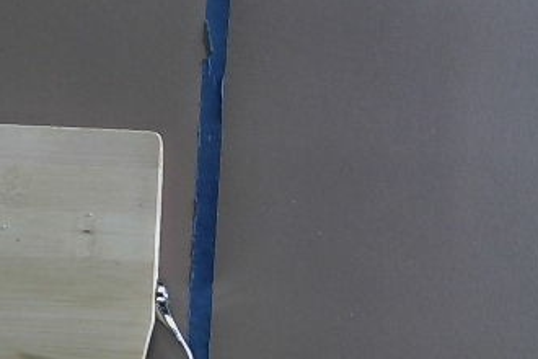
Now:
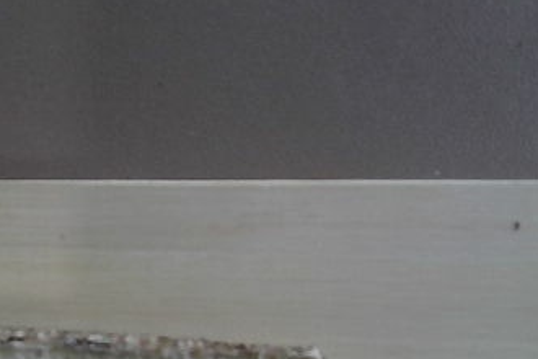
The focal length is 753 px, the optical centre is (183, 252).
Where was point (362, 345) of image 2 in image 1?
out of view
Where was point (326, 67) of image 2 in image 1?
out of view
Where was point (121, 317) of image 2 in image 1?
out of view
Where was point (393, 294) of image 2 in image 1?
out of view
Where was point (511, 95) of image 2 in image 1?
out of view
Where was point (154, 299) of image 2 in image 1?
out of view
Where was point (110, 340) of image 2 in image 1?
out of view
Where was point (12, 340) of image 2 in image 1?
out of view
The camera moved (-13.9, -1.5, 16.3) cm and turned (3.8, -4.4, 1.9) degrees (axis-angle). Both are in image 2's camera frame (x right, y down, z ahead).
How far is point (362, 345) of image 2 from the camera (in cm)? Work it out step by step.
In image 1: out of view, so can't triangulate
Depth ≈ 16.7 cm
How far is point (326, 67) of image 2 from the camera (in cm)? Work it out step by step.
In image 1: out of view, so can't triangulate
Depth ≈ 18.5 cm
